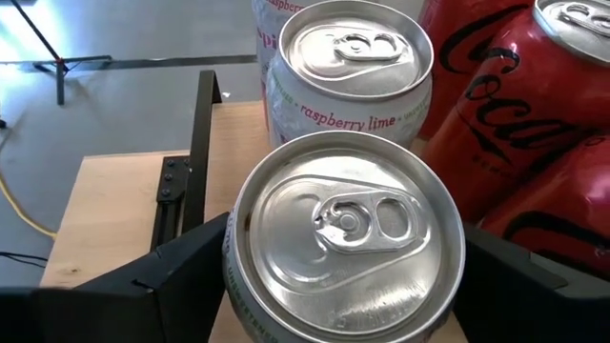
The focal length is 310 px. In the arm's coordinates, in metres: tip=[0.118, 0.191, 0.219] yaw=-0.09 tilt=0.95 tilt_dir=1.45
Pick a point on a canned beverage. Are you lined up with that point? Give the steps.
Canned beverage: at (348, 229)
Spot straight below the gripper: (335, 228)
Error right in the image ≈ -0.001 m
Error up in the image ≈ -0.014 m
Image right, in the arm's axes = (cos(yaw), sin(yaw)) = (cos(-0.09), sin(-0.09)) = (0.996, -0.090)
Image up, in the arm's axes = (-sin(yaw), cos(yaw)) = (0.090, 0.996)
Move = error right · image right + error up · image up = -0.001 · (0.996, -0.090) + (-0.014) · (0.090, 0.996) = (-0.002, -0.014) m
New position = tip + move = (0.118, 0.191) + (-0.002, -0.014) = (0.116, 0.177) m
Length of the move = √((-0.002)² + (-0.014)²) = 0.014 m
Lined up (within 0.02 m)? 0.014 < 0.02, so yes
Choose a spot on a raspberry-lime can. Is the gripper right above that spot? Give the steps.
Raspberry-lime can: at (348, 57)
Spot straight below the gripper: (335, 228)
Error right in the image ≈ 0.003 m
Error up in the image ≈ 0.051 m
Image right, in the arm's axes = (cos(yaw), sin(yaw)) = (cos(-0.09), sin(-0.09)) = (0.996, -0.090)
Image up, in the arm's axes = (-sin(yaw), cos(yaw)) = (0.090, 0.996)
Move = error right · image right + error up · image up = 0.003 · (0.996, -0.090) + 0.051 · (0.090, 0.996) = (0.008, 0.051) m
New position = tip + move = (0.118, 0.191) + (0.008, 0.051) = (0.126, 0.242) m
Length of the move = √(0.008² + 0.051²) = 0.052 m
Lined up (within 0.02 m)? 0.052 ≥ 0.02, so no
